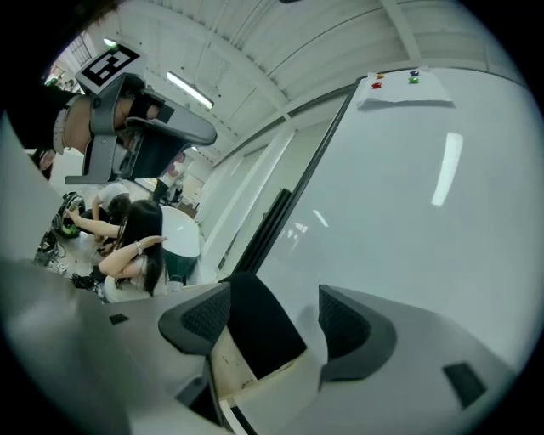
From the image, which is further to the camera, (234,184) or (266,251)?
(234,184)

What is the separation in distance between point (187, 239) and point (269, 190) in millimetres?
1239

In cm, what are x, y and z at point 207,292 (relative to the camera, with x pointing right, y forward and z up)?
(-4.0, 6.8, -4.5)

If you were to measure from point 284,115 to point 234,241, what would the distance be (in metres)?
1.91

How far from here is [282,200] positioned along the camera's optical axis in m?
0.21

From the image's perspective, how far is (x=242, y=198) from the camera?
149.9cm

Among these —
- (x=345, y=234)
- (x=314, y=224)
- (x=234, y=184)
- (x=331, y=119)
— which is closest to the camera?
(x=345, y=234)

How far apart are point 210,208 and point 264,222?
3.17 metres

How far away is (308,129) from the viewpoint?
1415 mm

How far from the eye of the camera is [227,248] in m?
1.59

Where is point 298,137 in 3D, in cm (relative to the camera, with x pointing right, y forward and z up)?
(34.8, 149.2, 108.7)

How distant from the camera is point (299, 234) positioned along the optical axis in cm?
16.5

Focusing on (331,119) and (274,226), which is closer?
(274,226)

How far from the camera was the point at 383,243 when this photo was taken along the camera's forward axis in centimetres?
9.1

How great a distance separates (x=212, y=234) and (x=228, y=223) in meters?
0.33

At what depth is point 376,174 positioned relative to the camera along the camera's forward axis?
0.395ft

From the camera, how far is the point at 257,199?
60.02 inches

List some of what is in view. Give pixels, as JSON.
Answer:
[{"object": "eraser", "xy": [254, 327]}]
